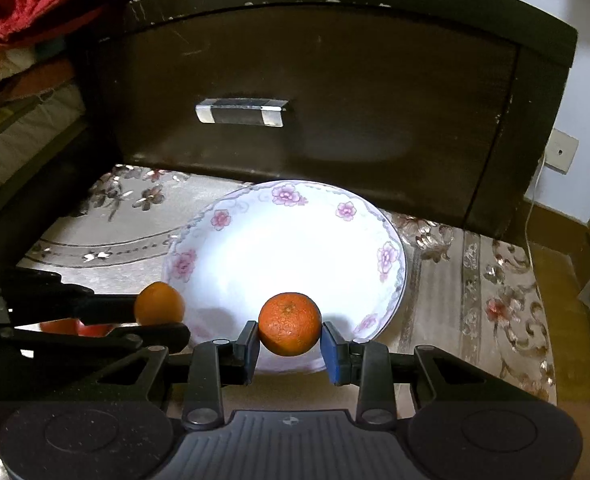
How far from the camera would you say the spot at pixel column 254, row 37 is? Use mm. 206
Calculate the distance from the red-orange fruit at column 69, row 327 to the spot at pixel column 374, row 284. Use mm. 245
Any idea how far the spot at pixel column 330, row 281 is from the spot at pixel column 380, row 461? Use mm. 187
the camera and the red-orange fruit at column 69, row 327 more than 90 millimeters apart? yes
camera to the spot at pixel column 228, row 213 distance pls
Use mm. 265
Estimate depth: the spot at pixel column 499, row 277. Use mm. 221
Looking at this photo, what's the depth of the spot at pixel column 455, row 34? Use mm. 150
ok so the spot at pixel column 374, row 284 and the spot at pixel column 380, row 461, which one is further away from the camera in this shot spot at pixel column 374, row 284
